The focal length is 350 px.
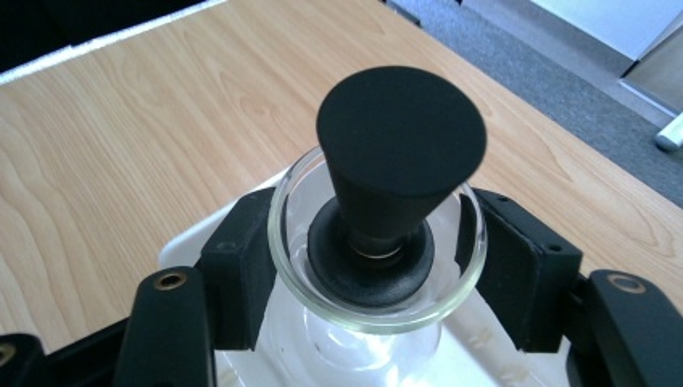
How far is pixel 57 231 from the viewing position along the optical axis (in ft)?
0.764

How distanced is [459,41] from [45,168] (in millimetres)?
1418

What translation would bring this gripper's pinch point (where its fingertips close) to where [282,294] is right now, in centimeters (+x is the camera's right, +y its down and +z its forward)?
(-4.4, 5.2, 9.9)

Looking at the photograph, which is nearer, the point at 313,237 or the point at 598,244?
the point at 313,237

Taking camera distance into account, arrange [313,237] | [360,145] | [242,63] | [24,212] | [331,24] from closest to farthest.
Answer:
[360,145]
[313,237]
[24,212]
[242,63]
[331,24]

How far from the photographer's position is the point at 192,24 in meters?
0.353

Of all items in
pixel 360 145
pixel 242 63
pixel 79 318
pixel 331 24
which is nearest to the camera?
pixel 360 145

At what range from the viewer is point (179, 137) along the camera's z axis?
0.915 ft

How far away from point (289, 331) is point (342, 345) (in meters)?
0.032

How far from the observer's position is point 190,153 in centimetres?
27.1

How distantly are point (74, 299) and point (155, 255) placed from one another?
0.164ft

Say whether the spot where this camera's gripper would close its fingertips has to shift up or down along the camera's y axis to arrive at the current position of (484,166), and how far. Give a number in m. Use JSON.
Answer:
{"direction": "up", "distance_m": 0.030}

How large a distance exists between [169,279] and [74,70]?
34.2cm

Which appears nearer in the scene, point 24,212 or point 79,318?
point 79,318

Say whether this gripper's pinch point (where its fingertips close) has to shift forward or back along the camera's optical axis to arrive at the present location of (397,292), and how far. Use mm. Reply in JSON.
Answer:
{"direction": "back", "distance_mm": 31}

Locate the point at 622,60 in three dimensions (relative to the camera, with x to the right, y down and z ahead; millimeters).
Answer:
(1045, -495, 1282)

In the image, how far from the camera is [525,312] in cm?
7.5

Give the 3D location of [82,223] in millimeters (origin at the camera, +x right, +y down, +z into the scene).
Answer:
(-176, 20, 237)

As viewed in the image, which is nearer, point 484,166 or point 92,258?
point 92,258

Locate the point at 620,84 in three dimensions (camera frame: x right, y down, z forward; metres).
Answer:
(1.039, -0.406, 1.282)

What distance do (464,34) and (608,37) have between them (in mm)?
512

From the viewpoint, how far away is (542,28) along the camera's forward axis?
1378mm

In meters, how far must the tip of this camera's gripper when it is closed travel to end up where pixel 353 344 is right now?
0.117

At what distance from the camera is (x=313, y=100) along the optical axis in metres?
0.309

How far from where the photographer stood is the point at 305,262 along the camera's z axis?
0.086 m

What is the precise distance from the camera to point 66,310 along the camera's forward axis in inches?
8.18

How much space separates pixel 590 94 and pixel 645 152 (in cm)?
27.2
